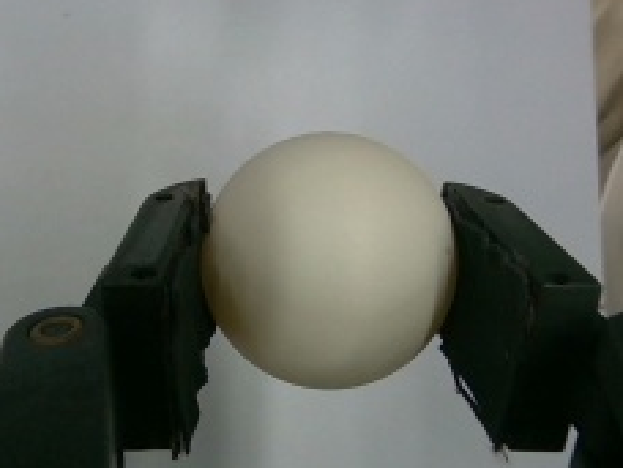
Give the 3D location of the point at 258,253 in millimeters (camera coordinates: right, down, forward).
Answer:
(-7, 2, 73)

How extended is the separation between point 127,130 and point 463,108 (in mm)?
120

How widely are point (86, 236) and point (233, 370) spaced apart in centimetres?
6.9

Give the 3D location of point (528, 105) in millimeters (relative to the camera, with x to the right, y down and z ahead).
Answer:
(78, -47, 219)

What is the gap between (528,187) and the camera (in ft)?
0.714

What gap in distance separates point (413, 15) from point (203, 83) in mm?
80

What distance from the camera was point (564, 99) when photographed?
8.66 inches

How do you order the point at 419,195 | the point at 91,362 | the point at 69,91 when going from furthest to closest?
the point at 69,91 → the point at 419,195 → the point at 91,362

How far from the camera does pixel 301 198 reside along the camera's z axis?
2.92 inches

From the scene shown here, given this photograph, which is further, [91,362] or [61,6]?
[61,6]

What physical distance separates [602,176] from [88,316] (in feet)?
0.816

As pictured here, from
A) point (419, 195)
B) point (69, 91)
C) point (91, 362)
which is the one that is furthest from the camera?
point (69, 91)

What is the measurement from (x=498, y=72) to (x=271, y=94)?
0.083m

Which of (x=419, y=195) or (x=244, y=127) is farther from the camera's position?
(x=244, y=127)

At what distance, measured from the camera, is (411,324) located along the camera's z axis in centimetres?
7.8

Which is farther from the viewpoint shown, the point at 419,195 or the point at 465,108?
the point at 465,108

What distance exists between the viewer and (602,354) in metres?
0.067

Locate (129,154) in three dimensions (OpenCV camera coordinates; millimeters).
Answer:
(-64, -28, 204)

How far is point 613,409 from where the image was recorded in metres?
0.064

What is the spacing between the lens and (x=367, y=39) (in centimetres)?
21.4

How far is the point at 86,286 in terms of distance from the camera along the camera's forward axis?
0.201m

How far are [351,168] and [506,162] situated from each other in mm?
153

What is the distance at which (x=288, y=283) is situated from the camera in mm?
72
